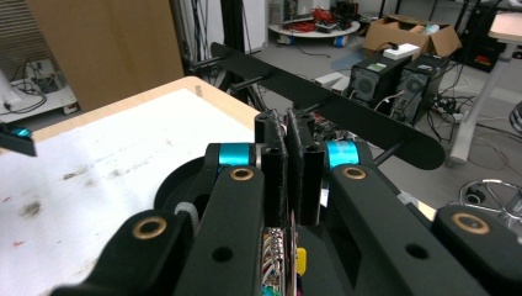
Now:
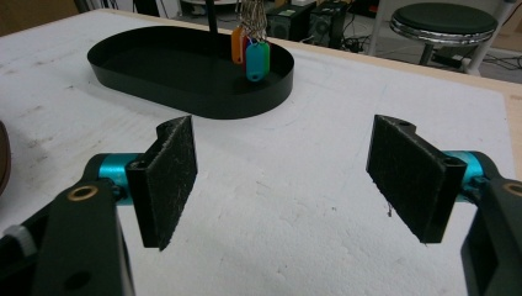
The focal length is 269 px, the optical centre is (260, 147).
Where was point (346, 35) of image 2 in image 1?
[443, 88]
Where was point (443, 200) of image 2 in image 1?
on the gripper
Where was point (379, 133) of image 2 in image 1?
on the gripper
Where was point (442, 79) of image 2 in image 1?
out of view
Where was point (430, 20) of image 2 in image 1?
out of view
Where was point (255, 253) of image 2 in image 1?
out of view
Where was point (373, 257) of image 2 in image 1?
out of view
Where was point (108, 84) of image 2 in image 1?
hidden
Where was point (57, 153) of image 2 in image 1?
out of view
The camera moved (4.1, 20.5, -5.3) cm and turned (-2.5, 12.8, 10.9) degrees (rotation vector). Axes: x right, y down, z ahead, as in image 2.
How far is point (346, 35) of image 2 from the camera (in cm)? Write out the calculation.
Match in image 1: (443, 88)
Lens distortion: small
Without the rotation = (443, 88) rotated by (2.5, -12.8, -10.9) degrees = (354, 58)
Disparity in y = 58 - 35 = 23 px
Pixels from centre = 58 - 147 = -89 px
Depth = (focal length * move down - pixels from centre * move ahead) / disparity = (269 * 20.5 - (-89) * (-5.3)) / 23 = (5514.5 - 471.7) / 23 = 5042.8 / 23 = 219.3 cm
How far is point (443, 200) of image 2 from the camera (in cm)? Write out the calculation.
Match in image 1: it moves with the camera, so can't triangulate
Estimated depth: about 7.5 cm
